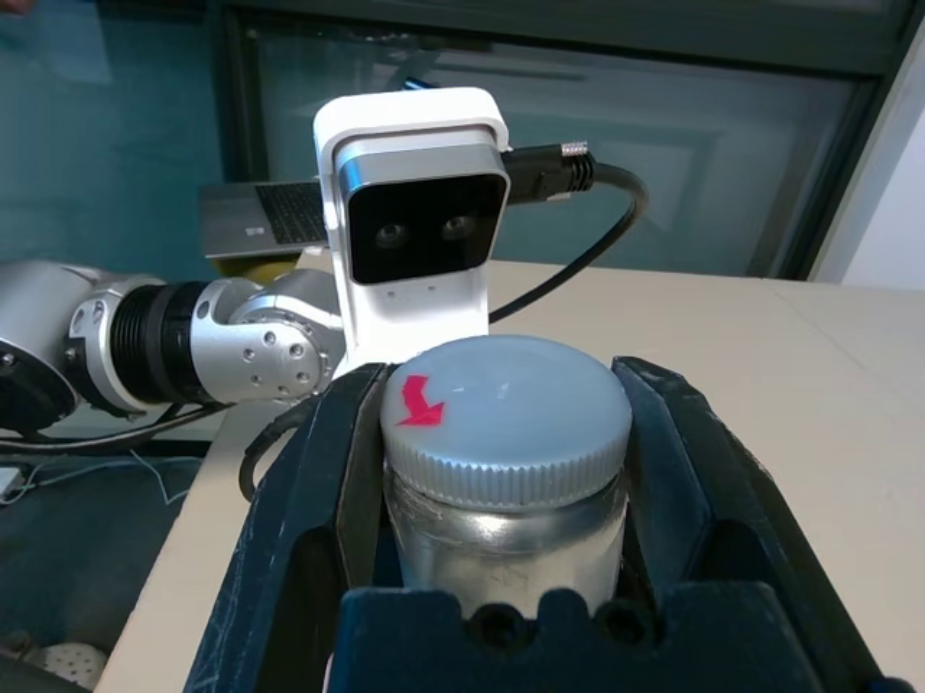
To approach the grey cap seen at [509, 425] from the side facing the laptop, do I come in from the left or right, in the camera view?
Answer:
left
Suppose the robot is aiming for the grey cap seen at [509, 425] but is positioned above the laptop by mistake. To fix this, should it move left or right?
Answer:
right
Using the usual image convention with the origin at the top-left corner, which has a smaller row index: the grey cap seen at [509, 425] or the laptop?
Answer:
the laptop
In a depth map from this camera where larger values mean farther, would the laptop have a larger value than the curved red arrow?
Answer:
yes
